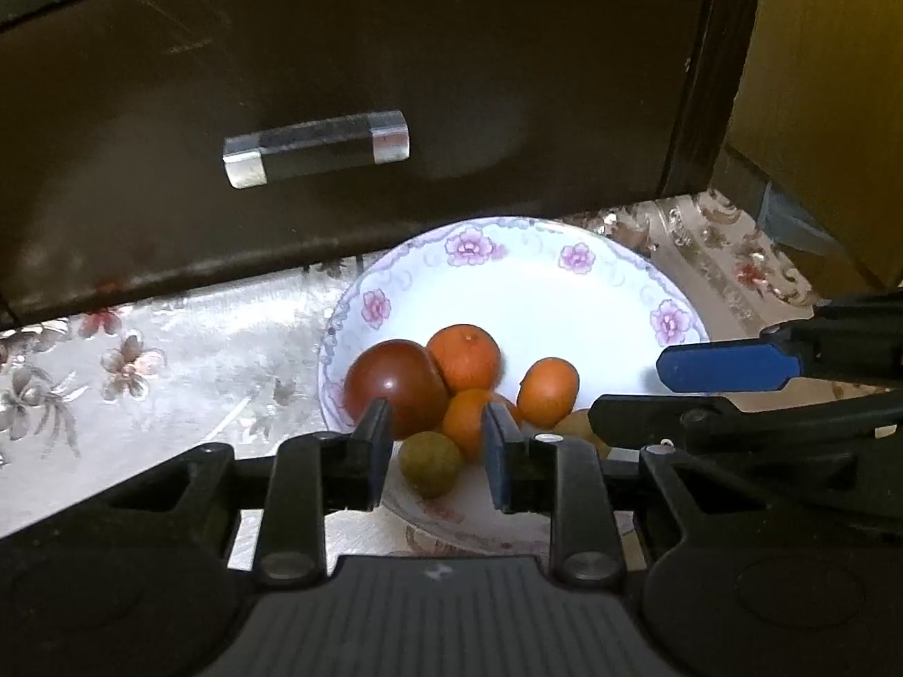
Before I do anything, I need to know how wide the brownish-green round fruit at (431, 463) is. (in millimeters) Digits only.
23
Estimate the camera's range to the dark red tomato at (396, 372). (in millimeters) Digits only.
197
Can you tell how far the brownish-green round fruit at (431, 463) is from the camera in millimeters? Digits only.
186
